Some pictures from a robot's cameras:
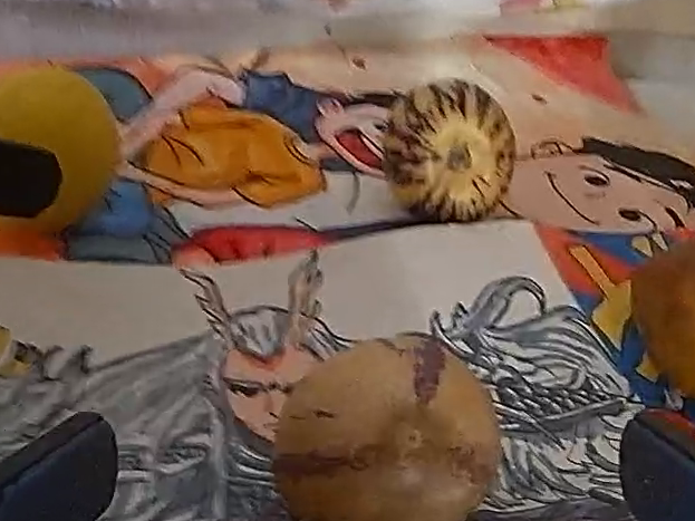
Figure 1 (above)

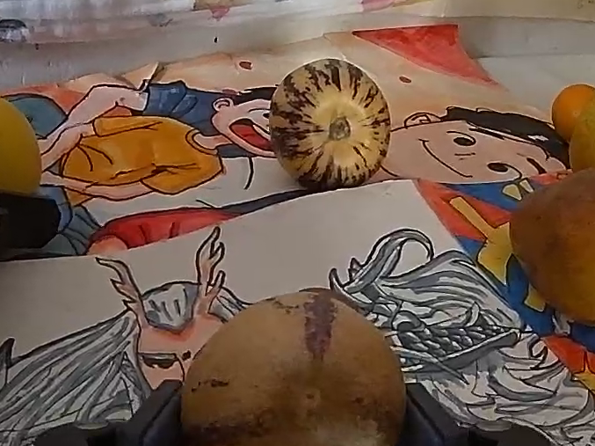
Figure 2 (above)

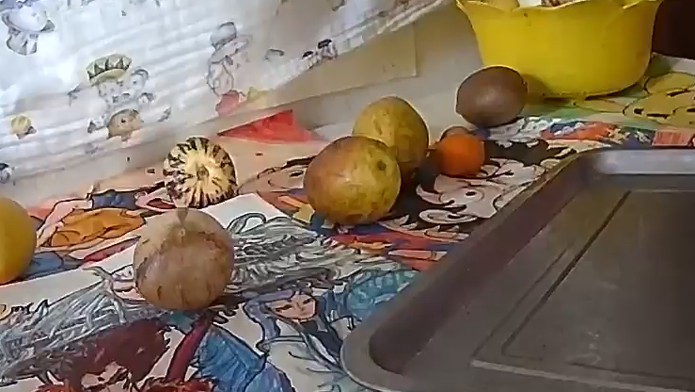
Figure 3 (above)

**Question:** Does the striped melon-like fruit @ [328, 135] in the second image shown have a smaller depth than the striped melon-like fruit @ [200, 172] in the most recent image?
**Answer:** yes

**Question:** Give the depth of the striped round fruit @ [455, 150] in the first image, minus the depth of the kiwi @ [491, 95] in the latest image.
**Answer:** -29.4 cm

